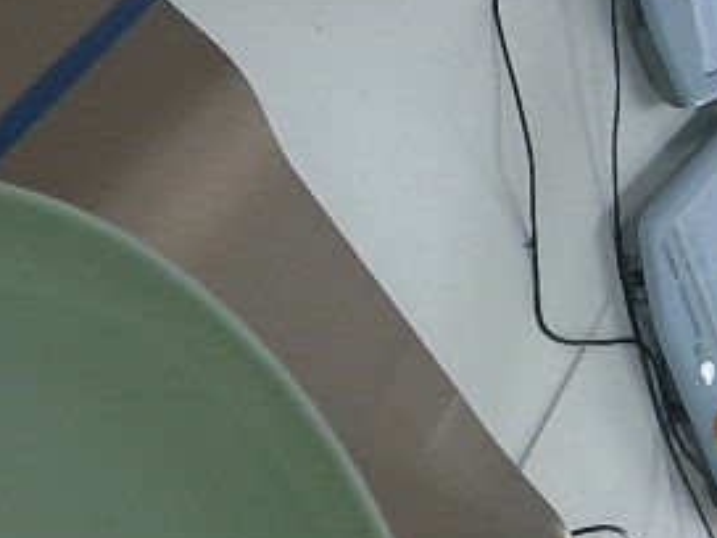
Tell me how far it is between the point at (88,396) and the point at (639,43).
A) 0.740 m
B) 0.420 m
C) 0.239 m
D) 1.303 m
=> A
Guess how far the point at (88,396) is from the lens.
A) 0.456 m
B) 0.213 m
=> B
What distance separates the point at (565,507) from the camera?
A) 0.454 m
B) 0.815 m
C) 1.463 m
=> B
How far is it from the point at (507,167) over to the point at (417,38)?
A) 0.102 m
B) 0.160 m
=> A
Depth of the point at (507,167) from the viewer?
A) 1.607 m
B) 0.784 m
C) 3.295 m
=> B
